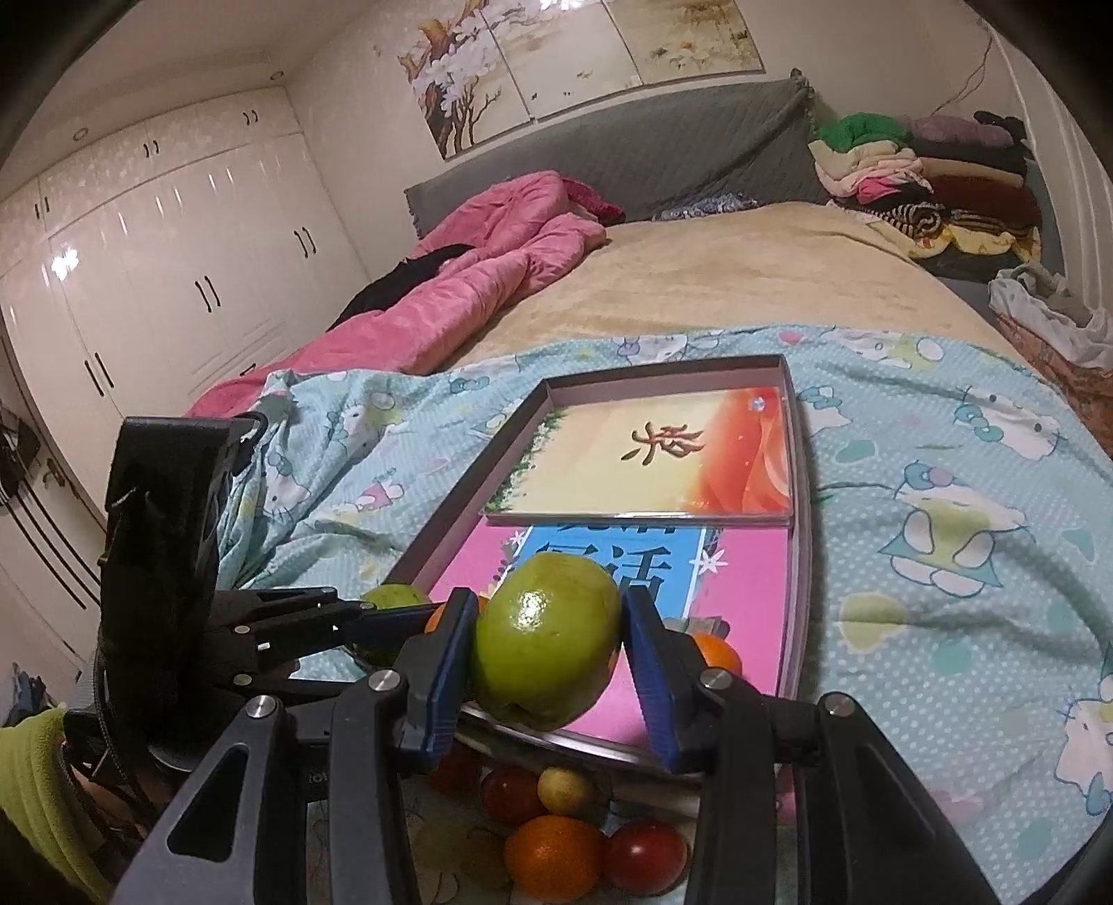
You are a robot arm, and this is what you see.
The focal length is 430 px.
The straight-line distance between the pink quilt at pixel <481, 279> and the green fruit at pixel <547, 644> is 0.864 m.
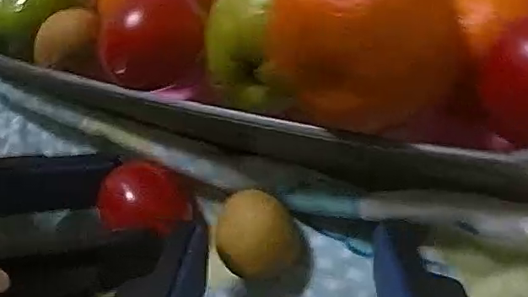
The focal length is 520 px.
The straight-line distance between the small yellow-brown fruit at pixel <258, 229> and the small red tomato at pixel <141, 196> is 0.035 m.
